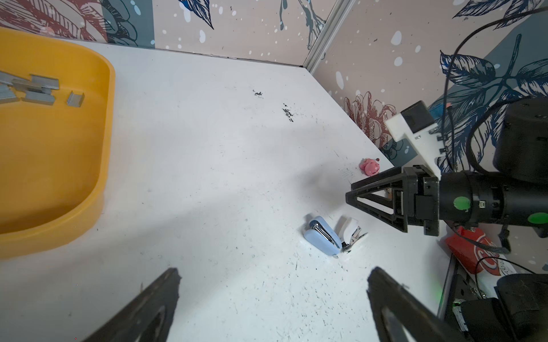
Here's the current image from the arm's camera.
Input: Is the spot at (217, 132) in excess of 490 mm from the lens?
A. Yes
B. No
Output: B
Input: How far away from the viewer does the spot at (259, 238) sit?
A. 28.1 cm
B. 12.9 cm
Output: A
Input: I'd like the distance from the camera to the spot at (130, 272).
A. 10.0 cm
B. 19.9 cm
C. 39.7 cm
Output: B
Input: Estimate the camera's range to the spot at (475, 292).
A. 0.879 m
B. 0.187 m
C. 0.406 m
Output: C
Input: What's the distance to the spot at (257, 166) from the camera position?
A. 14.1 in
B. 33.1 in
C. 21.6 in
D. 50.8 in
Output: A
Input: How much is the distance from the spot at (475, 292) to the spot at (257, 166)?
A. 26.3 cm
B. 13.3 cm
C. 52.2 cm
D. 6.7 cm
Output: C
